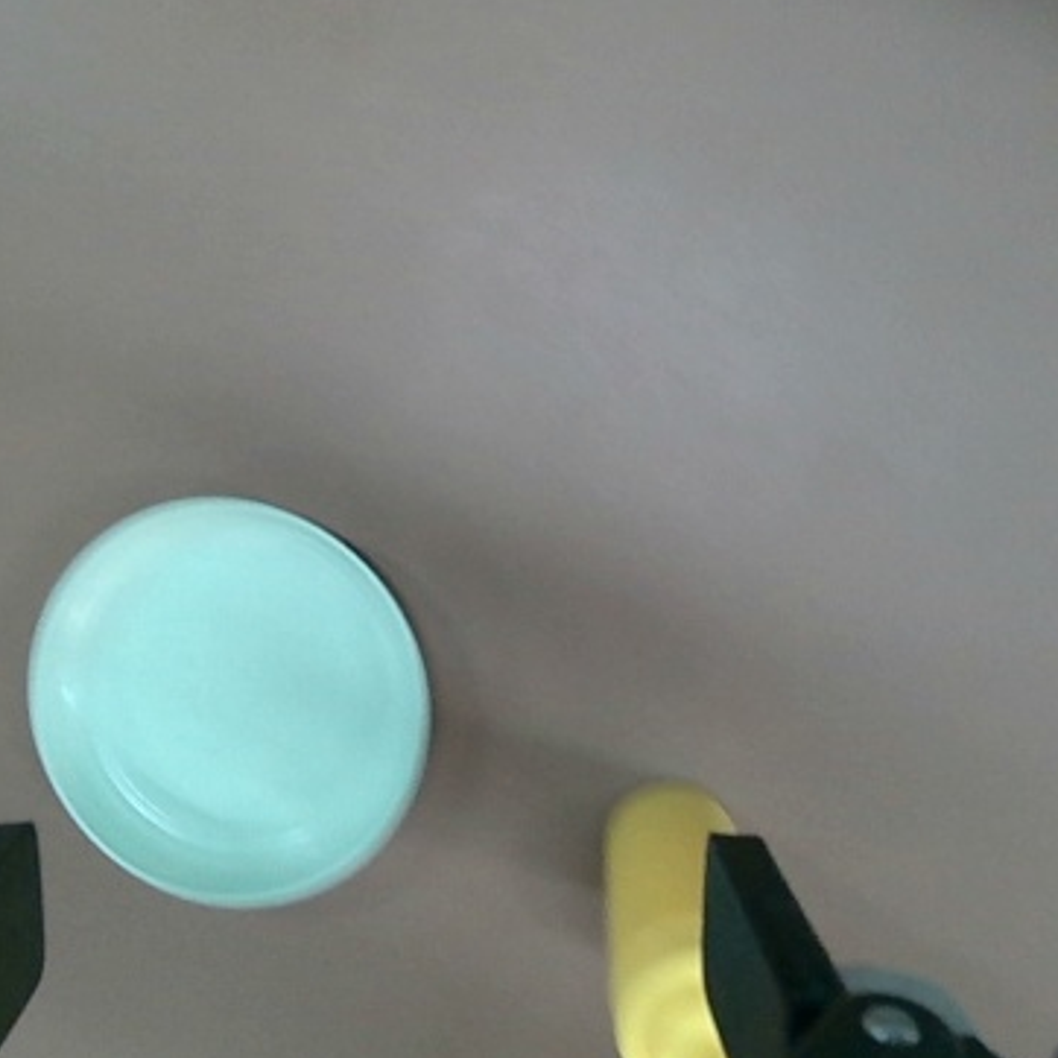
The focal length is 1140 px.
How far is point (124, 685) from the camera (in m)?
0.568
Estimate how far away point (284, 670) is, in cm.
55.8
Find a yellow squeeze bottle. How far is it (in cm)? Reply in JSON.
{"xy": [661, 825], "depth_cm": 49.6}
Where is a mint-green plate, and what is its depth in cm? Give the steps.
Pixel: (226, 670)
Edges: (82, 554), (378, 850)
Size in pixels = √((378 − 82)² + (850 − 554)²) = 419 px
Physical size ≈ 20.3 cm
Depth = focal length × physical size ÷ size in pixels = 1140 × 20.3 ÷ 419 = 55.2 cm
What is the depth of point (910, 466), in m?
0.520
